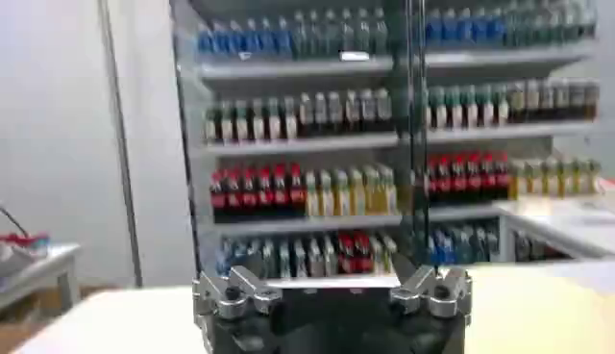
**How far away does the spot at (512, 121) sit from the point where this was shot?
a) 2.30 m
b) 1.50 m**
b

**How far does the camera sit from the spot at (77, 159)?
a) 1.05 m
b) 1.98 m
c) 3.72 m**
b

**Checking: how far is the spot at (77, 216) from my camera right now?
a) 2.02 m
b) 1.25 m**
a

